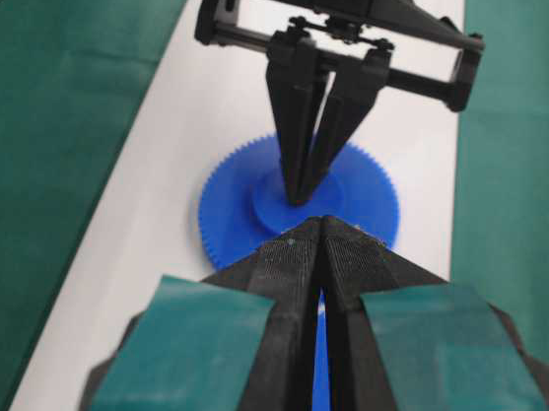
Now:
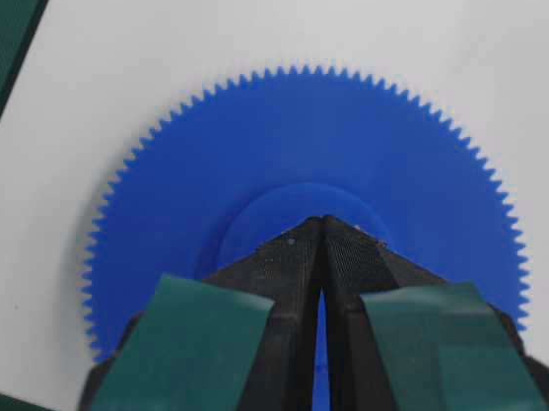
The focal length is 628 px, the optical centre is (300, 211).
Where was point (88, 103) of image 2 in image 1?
[88, 322]
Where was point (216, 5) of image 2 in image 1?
[175, 248]
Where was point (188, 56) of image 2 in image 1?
[157, 283]
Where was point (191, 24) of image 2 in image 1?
[159, 262]
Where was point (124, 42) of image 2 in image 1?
[113, 279]
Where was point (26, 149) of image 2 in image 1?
[43, 358]
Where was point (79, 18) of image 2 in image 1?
[81, 266]
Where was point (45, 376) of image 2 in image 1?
out of view
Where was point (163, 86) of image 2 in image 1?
[140, 304]
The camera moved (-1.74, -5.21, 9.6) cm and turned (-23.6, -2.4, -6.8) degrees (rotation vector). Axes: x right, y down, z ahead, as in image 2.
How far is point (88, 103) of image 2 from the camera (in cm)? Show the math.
In image 1: (88, 322)
Lens distortion: small
With the camera's turn undone = (88, 322) rotated by (23.6, 2.4, 6.8) degrees = (117, 35)
Parallax in y = 35 − 103 = -68 px
Pixels from centre = 35 − 211 = -176 px
Depth = (focal length × move down − pixels from centre × move ahead) / parallax = (628 × (-5.21) − (-176) × 9.6) / (-68) = (-3271.88 − (-1689.6)) / (-68) = -1582.28 / (-68) = 23.3 cm
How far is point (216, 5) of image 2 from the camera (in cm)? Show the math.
In image 1: (175, 248)
Lens distortion: small
With the camera's turn undone = (175, 248) rotated by (23.6, 2.4, 6.8) degrees = (207, -34)
Parallax in y = -34 − 5 = -39 px
Pixels from centre = -34 − 211 = -245 px
Depth = (focal length × move down − pixels from centre × move ahead) / parallax = (628 × (-5.21) − (-245) × 9.6) / (-39) = (-3271.88 − (-2352)) / (-39) = -919.88 / (-39) = 23.6 cm
